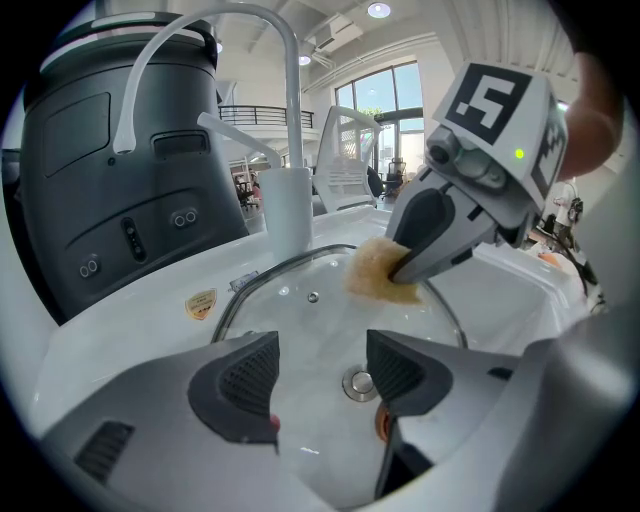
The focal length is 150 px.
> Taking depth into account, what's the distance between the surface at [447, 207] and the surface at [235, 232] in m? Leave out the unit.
0.447
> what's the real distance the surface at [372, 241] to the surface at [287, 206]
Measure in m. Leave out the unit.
0.086
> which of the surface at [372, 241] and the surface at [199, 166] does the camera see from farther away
surface at [199, 166]
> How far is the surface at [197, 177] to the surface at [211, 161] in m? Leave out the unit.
0.056
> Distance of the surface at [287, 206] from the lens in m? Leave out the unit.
0.139
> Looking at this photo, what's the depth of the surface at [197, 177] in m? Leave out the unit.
0.255
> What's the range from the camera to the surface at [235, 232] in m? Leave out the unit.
0.382
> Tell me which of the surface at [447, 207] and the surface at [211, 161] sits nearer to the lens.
surface at [447, 207]
